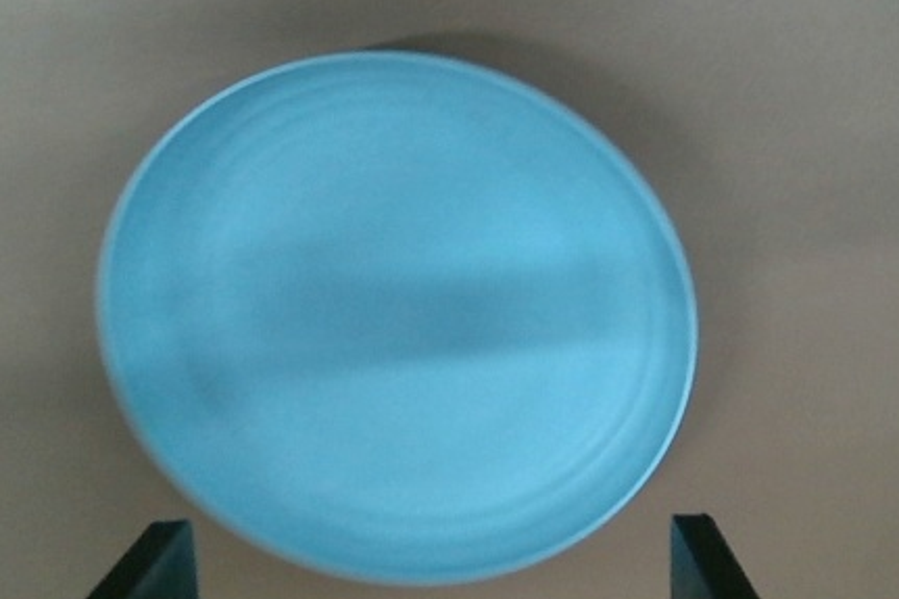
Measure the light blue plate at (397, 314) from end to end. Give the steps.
Actual size: about 20.7 cm
Edge pixels: (99, 318), (695, 318)
Apparent size = 695 - 99 = 596 px
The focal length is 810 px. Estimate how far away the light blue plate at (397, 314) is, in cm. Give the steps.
Depth = focal length * actual size / apparent size = 810 * 20.7 / 596 = 28.1 cm
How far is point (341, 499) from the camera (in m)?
0.317
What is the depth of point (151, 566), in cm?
13.0
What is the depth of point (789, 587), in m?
0.330
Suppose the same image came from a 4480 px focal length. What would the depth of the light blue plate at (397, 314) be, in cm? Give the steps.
Depth = focal length * actual size / apparent size = 4480 * 20.7 / 596 = 155.6 cm
